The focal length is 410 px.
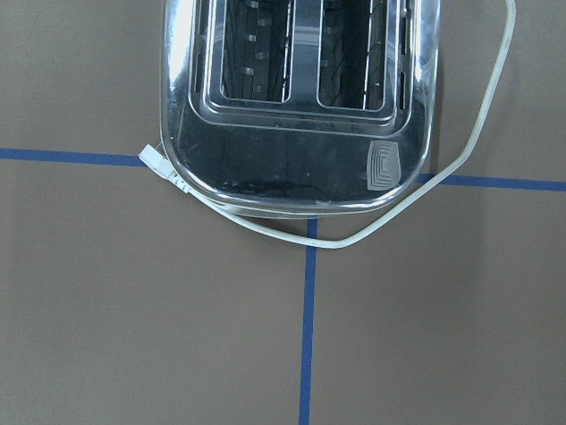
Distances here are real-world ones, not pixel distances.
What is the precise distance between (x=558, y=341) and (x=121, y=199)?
46.6cm

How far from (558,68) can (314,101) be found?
362 millimetres

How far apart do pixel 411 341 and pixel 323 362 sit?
0.092 meters

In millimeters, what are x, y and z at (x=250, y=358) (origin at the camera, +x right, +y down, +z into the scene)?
(-31, 141, 401)

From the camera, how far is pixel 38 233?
38.8cm

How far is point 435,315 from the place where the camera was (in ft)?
1.375

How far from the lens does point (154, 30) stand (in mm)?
405

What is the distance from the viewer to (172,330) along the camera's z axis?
0.396 meters

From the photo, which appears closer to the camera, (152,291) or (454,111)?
(152,291)

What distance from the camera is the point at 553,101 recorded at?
1.439 feet

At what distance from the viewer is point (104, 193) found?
0.395 metres

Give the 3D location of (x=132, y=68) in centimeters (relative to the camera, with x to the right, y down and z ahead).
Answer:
(-14.5, -13.9, 40.2)

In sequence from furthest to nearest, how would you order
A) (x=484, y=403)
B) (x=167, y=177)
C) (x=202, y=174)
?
(x=484, y=403) > (x=167, y=177) > (x=202, y=174)

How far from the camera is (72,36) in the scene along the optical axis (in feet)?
1.306

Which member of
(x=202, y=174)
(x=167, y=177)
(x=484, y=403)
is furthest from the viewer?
(x=484, y=403)

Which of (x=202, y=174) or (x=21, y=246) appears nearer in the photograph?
(x=202, y=174)

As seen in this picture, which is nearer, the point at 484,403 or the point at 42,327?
the point at 42,327

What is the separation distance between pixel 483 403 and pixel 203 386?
0.283 m

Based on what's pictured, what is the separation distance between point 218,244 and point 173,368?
0.124 metres

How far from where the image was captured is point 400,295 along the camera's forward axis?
0.417m

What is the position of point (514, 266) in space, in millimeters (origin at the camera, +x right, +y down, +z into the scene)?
(240, 56, 428)

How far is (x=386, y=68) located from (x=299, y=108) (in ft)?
0.186

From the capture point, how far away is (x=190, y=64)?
22.4 centimetres
